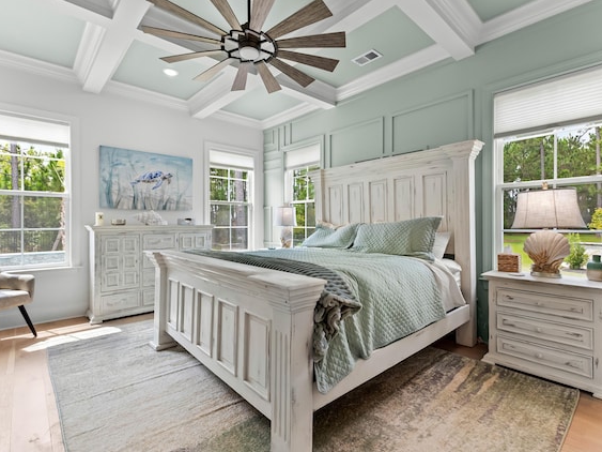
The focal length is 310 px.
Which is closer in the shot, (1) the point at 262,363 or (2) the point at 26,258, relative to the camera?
(1) the point at 262,363

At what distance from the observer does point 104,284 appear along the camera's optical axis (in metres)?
3.60

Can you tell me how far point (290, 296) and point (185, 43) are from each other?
2.69 meters

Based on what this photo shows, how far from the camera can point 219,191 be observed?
5.20 metres

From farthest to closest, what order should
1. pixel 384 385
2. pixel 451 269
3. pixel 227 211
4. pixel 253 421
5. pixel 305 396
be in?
pixel 227 211 → pixel 451 269 → pixel 384 385 → pixel 253 421 → pixel 305 396

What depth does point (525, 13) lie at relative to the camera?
8.76 feet

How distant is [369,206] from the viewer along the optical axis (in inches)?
149

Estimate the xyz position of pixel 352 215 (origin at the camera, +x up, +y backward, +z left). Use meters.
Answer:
(0.13, -3.98, -0.65)

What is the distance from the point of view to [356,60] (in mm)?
3459

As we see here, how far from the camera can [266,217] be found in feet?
18.5

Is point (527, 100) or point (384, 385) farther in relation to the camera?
point (527, 100)

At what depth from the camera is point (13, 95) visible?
11.2 ft

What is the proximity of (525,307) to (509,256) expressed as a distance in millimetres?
424

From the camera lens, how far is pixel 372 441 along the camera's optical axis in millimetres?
1581

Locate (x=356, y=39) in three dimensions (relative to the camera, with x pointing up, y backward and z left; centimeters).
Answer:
(182, -306, -54)

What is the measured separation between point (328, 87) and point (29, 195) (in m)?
3.84

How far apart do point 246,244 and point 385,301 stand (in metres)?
4.04

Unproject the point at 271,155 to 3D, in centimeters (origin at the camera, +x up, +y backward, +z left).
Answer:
(123, -551, 53)

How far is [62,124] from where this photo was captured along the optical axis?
372 centimetres

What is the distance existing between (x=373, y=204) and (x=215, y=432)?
282 cm

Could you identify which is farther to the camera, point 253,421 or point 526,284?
point 526,284

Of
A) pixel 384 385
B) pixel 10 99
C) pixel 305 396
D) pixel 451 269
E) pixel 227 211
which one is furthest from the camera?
pixel 227 211

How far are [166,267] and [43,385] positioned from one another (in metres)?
1.12
